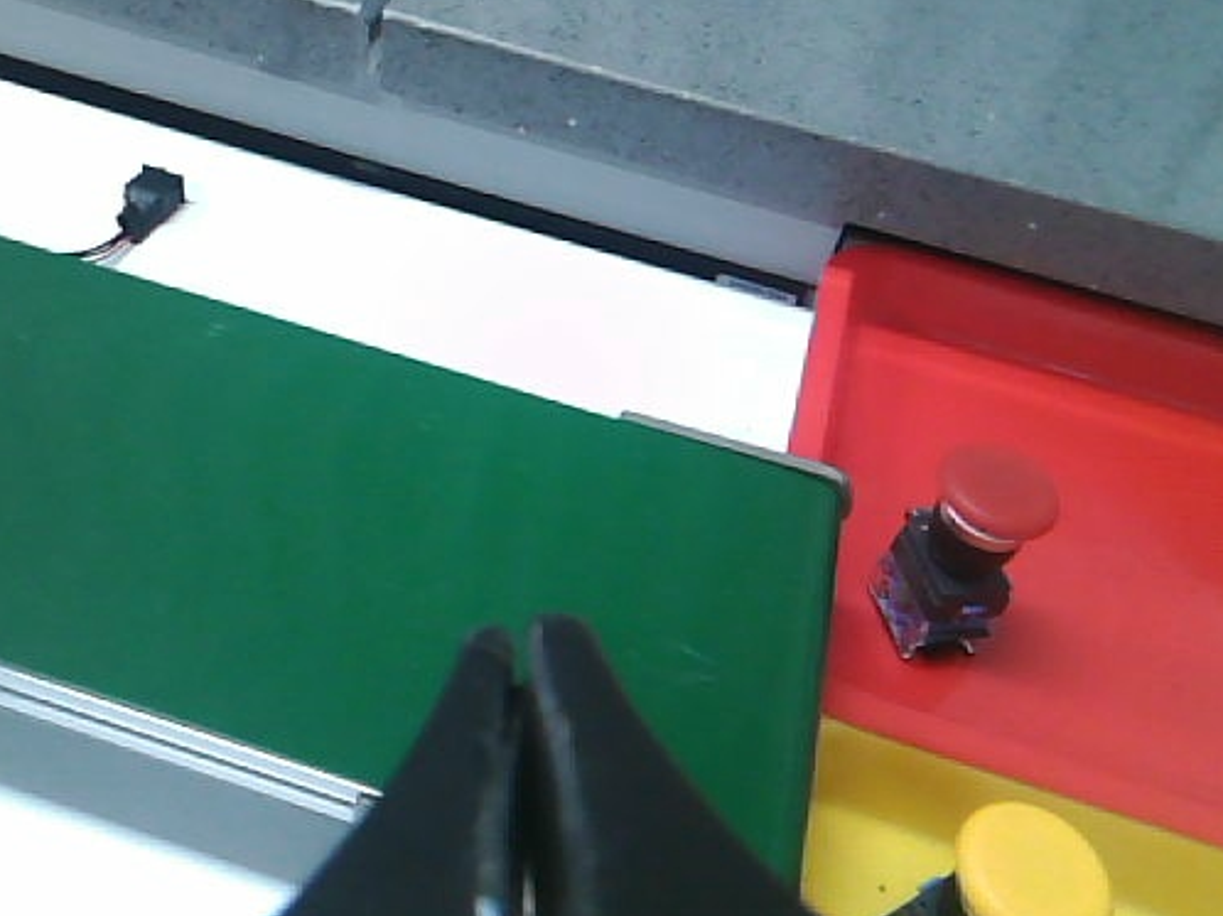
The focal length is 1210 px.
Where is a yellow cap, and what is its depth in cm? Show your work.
Position in the image: (1027, 873)
Endpoints: (956, 881), (1108, 881)
Span in the image = 1108 - 956 = 152 px
Physical span ≈ 3.8 cm
Depth = focal length × physical span / span in the image = 1210 × 3.8 / 152 = 30.2 cm
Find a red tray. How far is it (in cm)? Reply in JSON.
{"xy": [1138, 686], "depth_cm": 43.3}
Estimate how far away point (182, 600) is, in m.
0.333
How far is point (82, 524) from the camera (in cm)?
34.6
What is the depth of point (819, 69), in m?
0.538
